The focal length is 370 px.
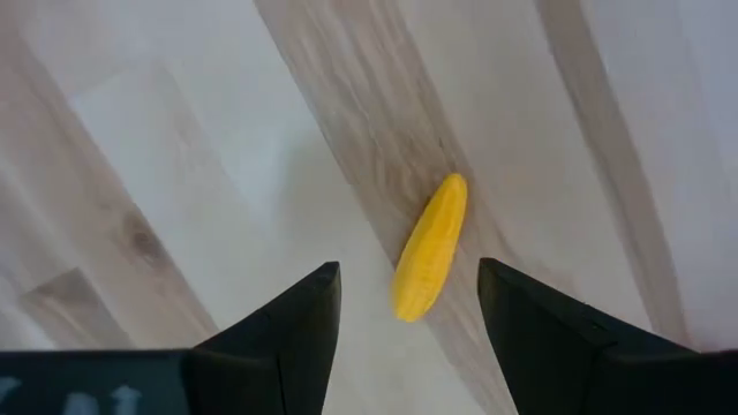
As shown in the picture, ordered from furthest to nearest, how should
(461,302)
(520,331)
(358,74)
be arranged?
1. (461,302)
2. (358,74)
3. (520,331)

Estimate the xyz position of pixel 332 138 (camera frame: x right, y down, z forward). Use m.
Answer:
(-0.016, -0.029, 0.149)

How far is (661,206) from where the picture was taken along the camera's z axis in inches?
5.79

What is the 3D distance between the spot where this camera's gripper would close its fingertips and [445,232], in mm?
40

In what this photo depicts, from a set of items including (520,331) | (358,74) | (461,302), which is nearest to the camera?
(520,331)

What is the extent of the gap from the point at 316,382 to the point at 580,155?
5.02 inches

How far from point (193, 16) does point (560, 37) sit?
0.449 ft

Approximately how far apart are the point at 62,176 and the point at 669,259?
0.259 m

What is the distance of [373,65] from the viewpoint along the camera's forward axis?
141 millimetres

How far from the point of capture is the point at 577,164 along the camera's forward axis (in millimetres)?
145

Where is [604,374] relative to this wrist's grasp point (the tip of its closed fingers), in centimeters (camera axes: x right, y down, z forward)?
(2.4, 0.5, -5.5)

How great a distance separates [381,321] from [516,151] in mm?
92

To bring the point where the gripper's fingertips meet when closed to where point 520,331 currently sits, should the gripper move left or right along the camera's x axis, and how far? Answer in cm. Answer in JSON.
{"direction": "right", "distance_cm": 2.2}

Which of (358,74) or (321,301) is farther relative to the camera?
(358,74)

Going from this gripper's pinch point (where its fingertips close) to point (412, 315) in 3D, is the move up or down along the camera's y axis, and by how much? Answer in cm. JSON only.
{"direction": "down", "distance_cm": 2.3}

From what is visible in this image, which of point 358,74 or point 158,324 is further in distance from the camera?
point 158,324

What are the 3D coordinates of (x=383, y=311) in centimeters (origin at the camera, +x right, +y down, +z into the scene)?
(0.5, 4.5, 16.7)

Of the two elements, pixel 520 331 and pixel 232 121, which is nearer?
pixel 520 331

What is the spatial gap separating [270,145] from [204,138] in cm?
2.7

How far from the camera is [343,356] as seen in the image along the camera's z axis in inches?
6.86

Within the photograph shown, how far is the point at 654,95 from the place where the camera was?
13.7 centimetres

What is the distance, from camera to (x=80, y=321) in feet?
0.586

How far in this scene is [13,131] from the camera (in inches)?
6.16

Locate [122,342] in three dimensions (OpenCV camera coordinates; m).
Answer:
(-0.122, 0.064, 0.180)

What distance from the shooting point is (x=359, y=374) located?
0.176 m

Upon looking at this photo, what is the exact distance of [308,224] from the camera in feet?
0.521

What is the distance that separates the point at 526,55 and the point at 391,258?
95 mm
